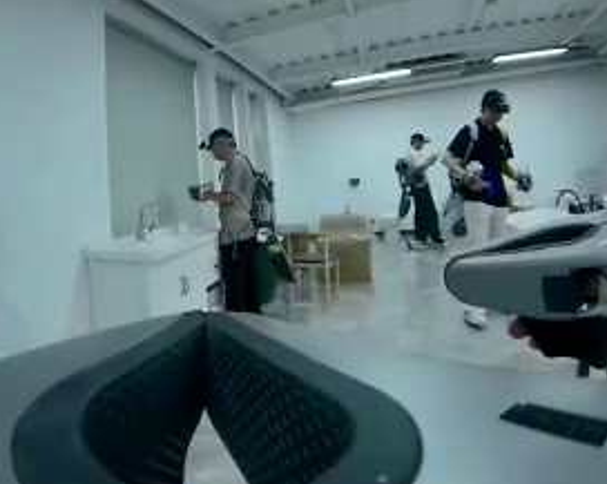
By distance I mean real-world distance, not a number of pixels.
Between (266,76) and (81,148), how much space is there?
3423 millimetres

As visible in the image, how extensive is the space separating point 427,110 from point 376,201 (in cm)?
154.7

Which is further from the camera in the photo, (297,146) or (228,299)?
(297,146)

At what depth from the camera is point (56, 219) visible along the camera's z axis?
157.2 centimetres

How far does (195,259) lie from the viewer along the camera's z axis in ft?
7.279

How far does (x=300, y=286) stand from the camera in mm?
3772

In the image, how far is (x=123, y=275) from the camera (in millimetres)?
1771

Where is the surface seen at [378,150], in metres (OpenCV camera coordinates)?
(1.150, -1.316, 5.012)

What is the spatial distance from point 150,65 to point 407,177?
148.29 inches

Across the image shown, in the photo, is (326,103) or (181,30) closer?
(181,30)

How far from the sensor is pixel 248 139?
14.761 feet

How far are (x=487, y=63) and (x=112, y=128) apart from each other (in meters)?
5.217

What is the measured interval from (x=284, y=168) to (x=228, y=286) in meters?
2.745

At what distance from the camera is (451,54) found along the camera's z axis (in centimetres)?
447.4

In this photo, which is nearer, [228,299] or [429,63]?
[228,299]

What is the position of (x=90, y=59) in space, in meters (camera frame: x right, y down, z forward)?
(-1.386, -1.191, 1.681)

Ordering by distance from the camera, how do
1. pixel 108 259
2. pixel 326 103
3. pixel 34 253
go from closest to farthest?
pixel 34 253, pixel 108 259, pixel 326 103

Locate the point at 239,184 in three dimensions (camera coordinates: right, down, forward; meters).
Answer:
(-0.460, -0.423, 2.440)

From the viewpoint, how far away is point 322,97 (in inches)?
192.41

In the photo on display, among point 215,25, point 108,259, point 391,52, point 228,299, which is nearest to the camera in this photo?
point 108,259

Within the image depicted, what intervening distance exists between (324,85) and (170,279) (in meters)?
4.025

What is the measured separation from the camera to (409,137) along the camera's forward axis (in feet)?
16.134

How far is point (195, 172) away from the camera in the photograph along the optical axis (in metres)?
3.325
